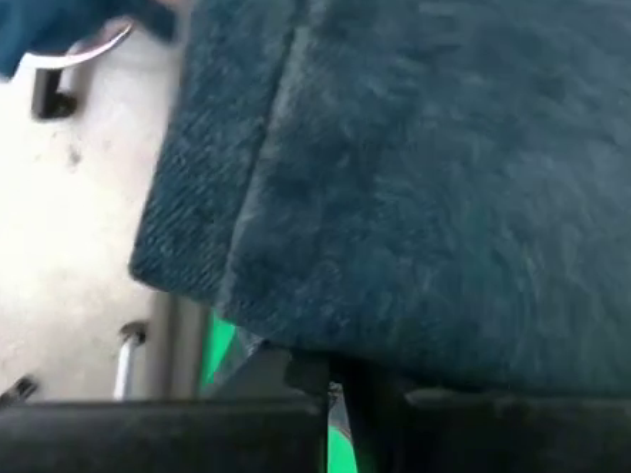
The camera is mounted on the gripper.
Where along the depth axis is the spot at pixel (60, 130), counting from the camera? 40.1 inches
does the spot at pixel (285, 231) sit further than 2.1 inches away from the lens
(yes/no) yes
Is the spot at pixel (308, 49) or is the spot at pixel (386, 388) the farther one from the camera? the spot at pixel (308, 49)
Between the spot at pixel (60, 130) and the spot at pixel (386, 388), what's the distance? 45.5 inches
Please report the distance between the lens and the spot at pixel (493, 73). 3.7 inches
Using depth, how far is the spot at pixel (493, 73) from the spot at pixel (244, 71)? 1.9 inches
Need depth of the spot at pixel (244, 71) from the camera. 3.4 inches
